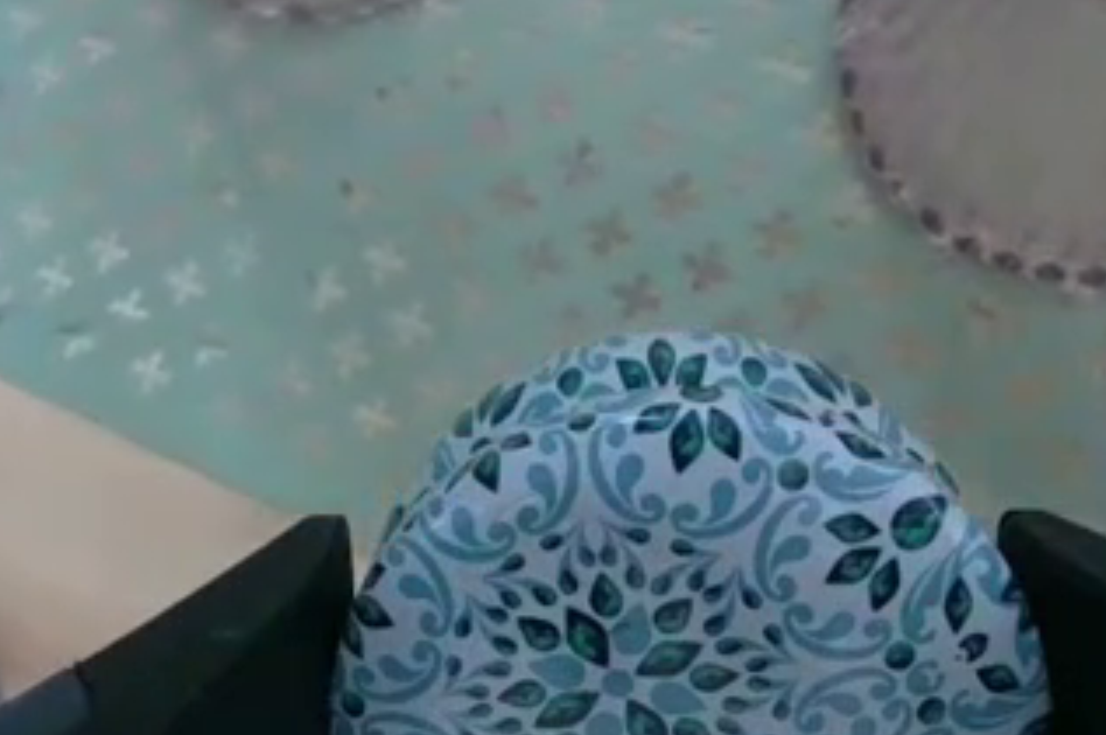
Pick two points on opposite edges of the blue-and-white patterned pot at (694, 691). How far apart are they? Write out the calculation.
Physical size ≈ 5.6 cm
Edge pixels: (337, 677), (1044, 677)
Apparent size = 1044 − 337 = 707 px
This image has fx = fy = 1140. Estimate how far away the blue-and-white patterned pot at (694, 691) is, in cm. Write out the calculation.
Distance from the camera = focal length × physical size ÷ apparent size = 1140 × 5.6 ÷ 707 = 9.0 cm
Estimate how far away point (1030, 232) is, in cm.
15.6
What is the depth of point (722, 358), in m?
0.093
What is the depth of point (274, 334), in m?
0.185
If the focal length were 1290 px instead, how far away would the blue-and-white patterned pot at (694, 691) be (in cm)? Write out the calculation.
Distance from the camera = focal length × physical size ÷ apparent size = 1290 × 5.6 ÷ 707 = 10.2 cm
